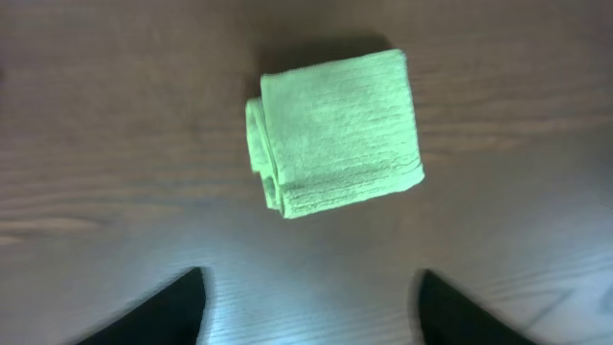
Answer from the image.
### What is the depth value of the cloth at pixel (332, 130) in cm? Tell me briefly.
It's about 26.6 centimeters away.

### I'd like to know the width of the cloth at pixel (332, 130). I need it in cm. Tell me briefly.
roughly 14.9 centimeters

